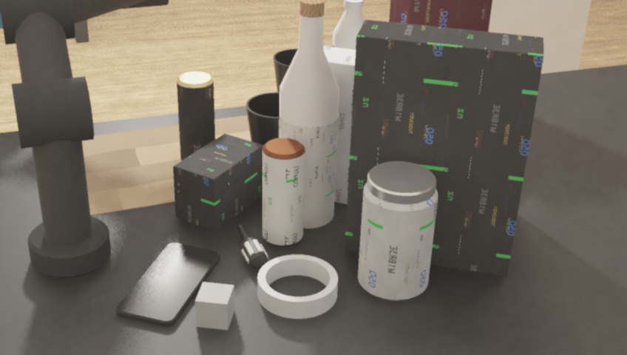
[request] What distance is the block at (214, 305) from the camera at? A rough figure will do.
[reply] roughly 38 inches
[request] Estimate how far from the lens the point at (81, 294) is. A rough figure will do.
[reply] roughly 41 inches
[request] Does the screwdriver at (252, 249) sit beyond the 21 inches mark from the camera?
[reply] yes
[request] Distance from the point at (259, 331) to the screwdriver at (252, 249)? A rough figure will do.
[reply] roughly 5 inches
